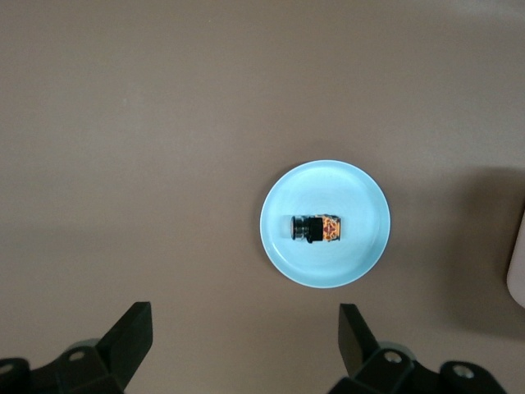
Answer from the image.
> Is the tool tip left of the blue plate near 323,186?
Yes.
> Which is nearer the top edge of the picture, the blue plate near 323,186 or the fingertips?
The blue plate near 323,186.
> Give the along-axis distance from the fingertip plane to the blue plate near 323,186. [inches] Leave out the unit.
11.9
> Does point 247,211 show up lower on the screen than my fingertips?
No.
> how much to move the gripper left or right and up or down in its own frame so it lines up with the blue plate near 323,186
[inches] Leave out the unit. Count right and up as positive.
(3.7, 2.2)
